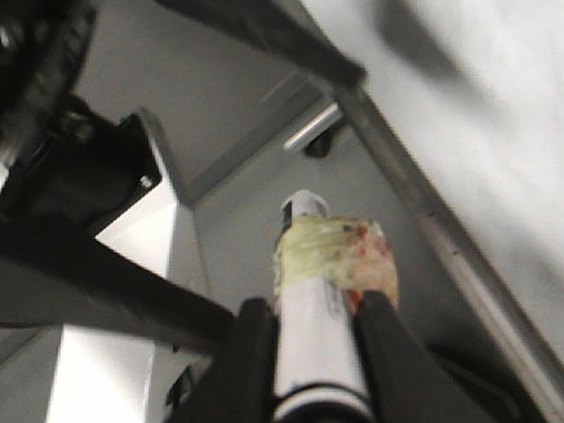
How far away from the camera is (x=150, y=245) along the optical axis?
52.1cm

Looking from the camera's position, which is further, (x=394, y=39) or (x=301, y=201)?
(x=394, y=39)

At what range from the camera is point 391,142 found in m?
0.275

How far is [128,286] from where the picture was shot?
0.172 meters

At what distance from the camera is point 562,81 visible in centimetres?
17.7

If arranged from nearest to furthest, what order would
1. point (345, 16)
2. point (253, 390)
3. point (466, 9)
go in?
point (253, 390) → point (466, 9) → point (345, 16)

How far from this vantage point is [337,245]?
134 mm

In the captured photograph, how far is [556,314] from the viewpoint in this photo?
0.204 meters

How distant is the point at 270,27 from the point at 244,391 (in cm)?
11.5

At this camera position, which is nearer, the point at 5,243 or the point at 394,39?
the point at 5,243

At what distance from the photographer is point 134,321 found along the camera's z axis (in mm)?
170

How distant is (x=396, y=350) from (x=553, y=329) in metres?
0.138

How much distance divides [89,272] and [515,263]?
13.9 centimetres

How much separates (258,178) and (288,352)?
158.3cm

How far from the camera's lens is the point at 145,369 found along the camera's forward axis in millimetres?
544

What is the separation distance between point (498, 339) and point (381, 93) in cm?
11.6

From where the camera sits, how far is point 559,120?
7.15 inches

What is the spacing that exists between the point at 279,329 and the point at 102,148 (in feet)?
1.333

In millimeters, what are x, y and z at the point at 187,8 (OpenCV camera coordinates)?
(-26, -56, 172)

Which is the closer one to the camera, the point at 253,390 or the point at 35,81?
the point at 253,390

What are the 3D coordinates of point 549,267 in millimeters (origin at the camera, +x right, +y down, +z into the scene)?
(86, 18, 202)

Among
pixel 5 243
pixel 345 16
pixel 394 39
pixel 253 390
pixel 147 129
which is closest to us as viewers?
pixel 253 390

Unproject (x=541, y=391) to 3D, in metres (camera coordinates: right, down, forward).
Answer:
(0.087, 0.060, 0.213)
